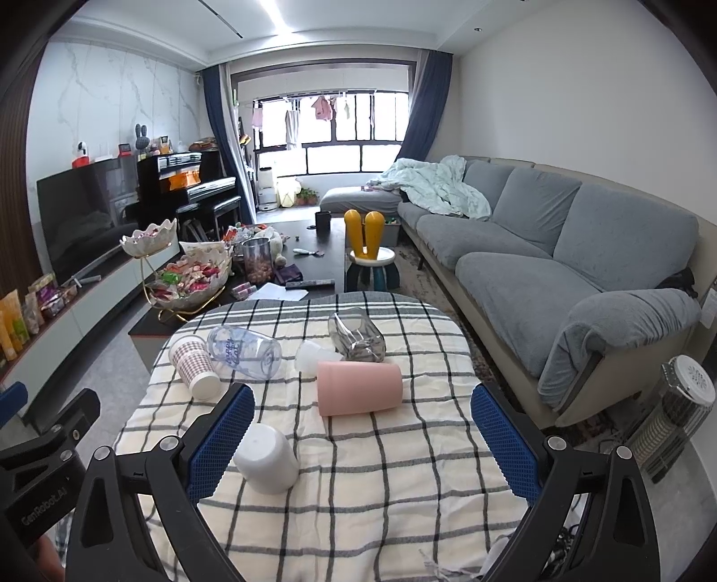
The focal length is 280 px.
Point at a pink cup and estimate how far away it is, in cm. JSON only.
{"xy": [347, 387], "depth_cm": 32.0}
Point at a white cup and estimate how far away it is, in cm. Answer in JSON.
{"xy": [265, 459], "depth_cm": 22.5}
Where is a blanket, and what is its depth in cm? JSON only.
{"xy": [437, 189], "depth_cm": 205.9}
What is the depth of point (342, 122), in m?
3.766
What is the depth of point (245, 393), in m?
0.100
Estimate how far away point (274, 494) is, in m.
0.245
